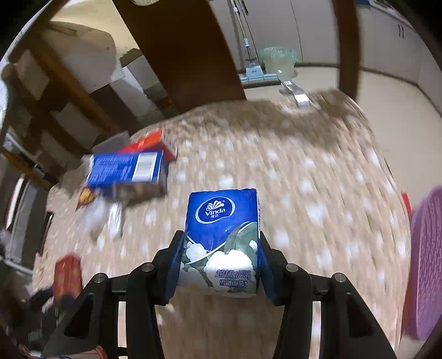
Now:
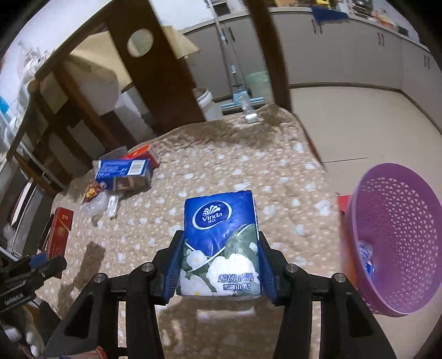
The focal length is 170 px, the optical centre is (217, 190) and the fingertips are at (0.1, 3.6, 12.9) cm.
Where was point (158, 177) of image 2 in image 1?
[177, 178]
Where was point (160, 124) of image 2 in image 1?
[174, 99]
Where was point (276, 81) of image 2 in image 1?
[347, 60]
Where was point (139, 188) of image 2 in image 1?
[151, 195]
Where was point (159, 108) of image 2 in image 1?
[174, 80]
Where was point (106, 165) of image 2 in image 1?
[100, 164]
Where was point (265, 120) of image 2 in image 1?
[322, 108]
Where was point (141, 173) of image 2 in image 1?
[152, 177]
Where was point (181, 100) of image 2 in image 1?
[209, 69]
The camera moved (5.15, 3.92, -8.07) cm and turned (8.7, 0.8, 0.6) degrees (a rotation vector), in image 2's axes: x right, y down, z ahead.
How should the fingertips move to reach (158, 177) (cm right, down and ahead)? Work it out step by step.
Match in image 1: (177, 178)
Lens distortion: small
Without the rotation = (177, 178) rotated by (-8.7, -0.8, -0.6) degrees = (174, 204)
Disparity in y = 204 − 177 = 27 px
Pixels from centre = 204 − 190 = 14 px
Depth = (focal length × move down − pixels from centre × move ahead) ÷ disparity = (170 × 3.92 − 14 × (-8.07)) ÷ 27 = (666.4 − (-112.98)) ÷ 27 = 779.38 ÷ 27 = 28.9 cm
Right of the camera ≈ -10.6 cm
Down from the camera ≈ -2.2 cm
From the fingertips = (right, down, depth) − fingertips = (-10.6, -2.2, 28.9) − (0.1, 3.6, 12.9) = (-10.7, -5.8, 16.0) cm
Between the fingers? no
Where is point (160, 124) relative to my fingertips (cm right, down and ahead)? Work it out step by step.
Match in image 1: (174, 99)
Lens distortion: too large to triangulate
Depth by eye ≈ 29.3 cm
Right of the camera ≈ -10.9 cm
Down from the camera ≈ -12.6 cm
From the fingertips = (right, down, depth) − fingertips = (-10.9, -12.6, 29.3) − (0.1, 3.6, 12.9) = (-11.0, -16.2, 16.4) cm
Between the fingers? no
